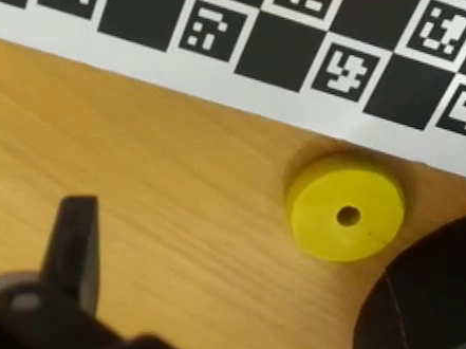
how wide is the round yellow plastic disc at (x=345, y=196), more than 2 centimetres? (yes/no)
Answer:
Yes.
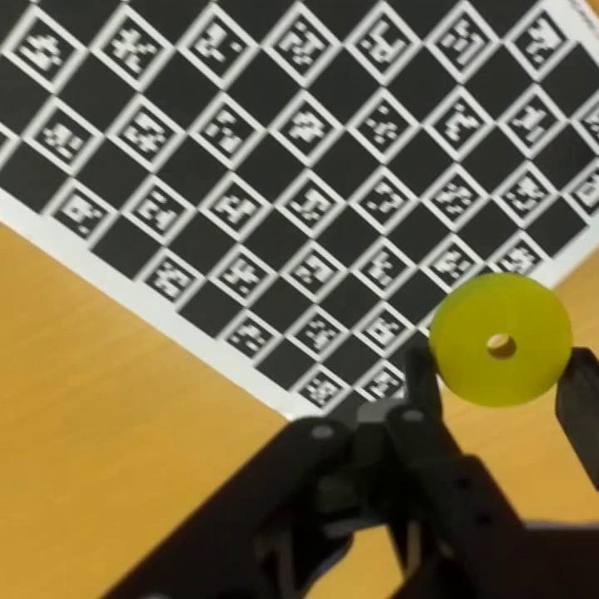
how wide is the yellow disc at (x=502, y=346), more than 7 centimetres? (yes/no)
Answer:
No.
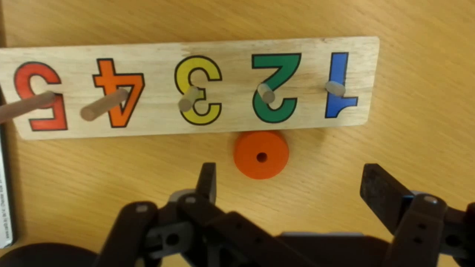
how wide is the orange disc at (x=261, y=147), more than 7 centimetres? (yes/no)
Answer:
No.
